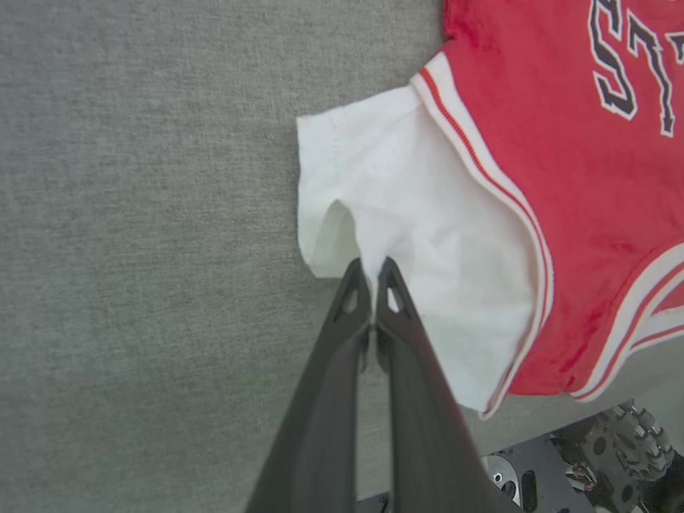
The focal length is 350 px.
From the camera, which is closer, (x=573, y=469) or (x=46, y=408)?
(x=46, y=408)

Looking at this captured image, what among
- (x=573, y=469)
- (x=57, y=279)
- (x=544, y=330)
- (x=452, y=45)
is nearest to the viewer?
(x=57, y=279)

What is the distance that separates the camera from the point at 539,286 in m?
0.14

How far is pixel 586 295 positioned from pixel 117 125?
0.21 metres

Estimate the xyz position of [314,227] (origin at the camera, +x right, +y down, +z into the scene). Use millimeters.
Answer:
(-10, -11, 127)

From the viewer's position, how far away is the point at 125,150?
11.2cm

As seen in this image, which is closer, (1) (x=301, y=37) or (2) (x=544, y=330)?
(1) (x=301, y=37)

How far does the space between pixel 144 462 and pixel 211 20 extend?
158 mm

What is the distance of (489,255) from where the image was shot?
142 millimetres

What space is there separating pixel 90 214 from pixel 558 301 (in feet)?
0.64

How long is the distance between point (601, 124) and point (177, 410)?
8.70 inches

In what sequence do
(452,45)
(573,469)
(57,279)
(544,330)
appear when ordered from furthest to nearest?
(573,469)
(544,330)
(452,45)
(57,279)

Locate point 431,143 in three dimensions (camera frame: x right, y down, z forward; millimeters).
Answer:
(35, -45, 135)

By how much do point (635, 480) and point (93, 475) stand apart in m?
0.64

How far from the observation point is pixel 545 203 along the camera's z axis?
157 millimetres

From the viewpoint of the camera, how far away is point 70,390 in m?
0.12

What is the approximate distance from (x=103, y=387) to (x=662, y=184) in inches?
10.78

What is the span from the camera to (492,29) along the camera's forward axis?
135 mm

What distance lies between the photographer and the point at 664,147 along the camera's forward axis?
168 millimetres

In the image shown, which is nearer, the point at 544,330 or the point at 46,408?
the point at 46,408

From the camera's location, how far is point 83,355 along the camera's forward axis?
0.12 meters

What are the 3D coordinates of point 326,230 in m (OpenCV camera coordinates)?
(-0.005, -0.010, 0.127)

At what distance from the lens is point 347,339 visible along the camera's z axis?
75mm
